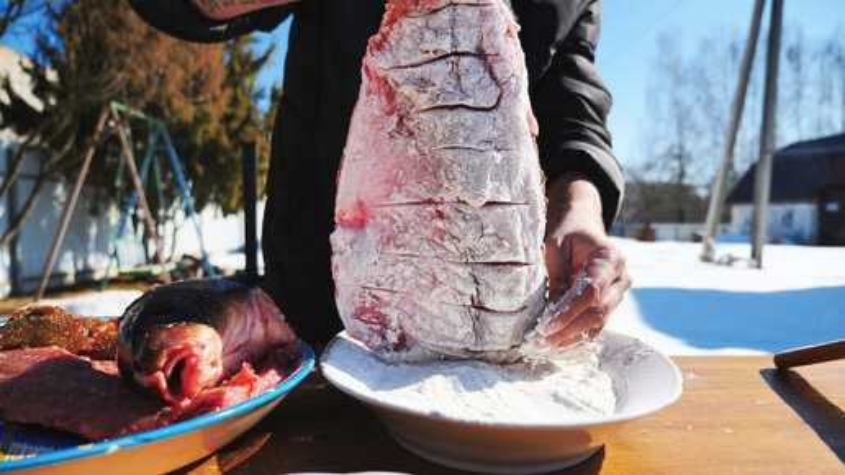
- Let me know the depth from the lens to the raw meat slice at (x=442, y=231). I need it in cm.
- About 51.4 centimeters
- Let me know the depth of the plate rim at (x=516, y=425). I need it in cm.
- About 40.6 centimeters
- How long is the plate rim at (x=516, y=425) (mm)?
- About 247 millimeters
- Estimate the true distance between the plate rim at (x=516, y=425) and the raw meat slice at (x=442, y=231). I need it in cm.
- About 17.9 centimeters
